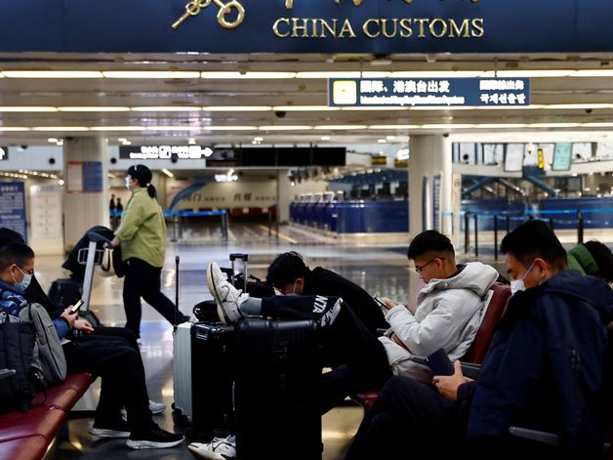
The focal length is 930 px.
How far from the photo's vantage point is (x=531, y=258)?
3.17 metres

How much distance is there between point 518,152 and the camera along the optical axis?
43039 millimetres

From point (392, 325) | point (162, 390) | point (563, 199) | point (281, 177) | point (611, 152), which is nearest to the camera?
point (392, 325)

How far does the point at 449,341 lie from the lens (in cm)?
427

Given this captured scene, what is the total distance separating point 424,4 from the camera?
10860mm

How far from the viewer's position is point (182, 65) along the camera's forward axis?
1247 cm

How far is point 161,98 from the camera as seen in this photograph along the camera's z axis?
17.1m

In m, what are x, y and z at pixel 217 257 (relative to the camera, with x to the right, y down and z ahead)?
(-2.06, 0.64, 21.68)

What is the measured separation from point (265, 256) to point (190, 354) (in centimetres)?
1618

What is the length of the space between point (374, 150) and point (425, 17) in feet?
92.7

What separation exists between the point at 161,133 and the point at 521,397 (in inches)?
958

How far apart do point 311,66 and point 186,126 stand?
37.0ft

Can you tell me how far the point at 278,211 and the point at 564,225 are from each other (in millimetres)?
24953

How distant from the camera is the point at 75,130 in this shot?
23609 mm

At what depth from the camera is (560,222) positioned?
33659mm

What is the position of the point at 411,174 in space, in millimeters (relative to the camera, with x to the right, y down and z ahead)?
(2970, -1577, 26189)

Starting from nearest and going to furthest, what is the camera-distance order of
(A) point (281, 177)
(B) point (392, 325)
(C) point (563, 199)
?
(B) point (392, 325) < (C) point (563, 199) < (A) point (281, 177)

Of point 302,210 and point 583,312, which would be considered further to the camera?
point 302,210

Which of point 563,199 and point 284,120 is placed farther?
point 563,199

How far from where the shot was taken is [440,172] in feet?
80.9

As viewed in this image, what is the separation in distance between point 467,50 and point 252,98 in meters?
6.88

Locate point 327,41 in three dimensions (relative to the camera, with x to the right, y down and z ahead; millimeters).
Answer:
(248, -2197, 10893)
